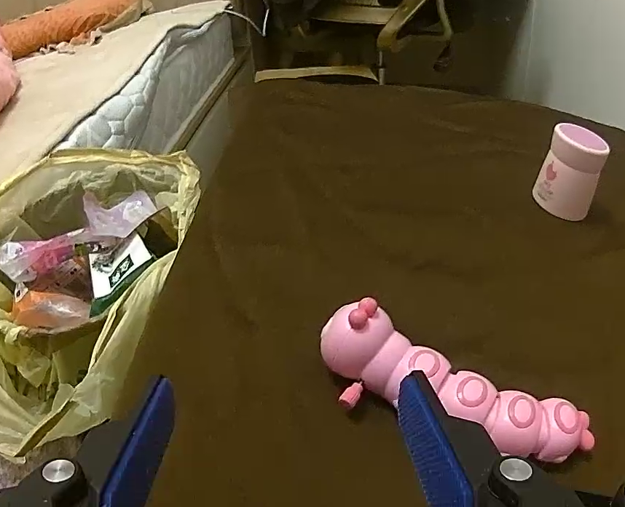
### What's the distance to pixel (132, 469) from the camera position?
roughly 3.0 inches

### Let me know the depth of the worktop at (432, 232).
roughly 12.1 inches

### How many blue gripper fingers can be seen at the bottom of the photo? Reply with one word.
Two

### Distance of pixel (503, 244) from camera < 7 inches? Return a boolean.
false

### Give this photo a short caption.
Pink caterpillar toy by robot gripper

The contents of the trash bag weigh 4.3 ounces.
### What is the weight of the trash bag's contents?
4.3 ounces

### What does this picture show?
A gripper with blue fingers is over a dark brown surface holding a pink caterpillar-shaped toy and a pink cup-like container, with a lined trash bin and a bed to the left.

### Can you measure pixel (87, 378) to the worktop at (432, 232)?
roughly 9.6 inches

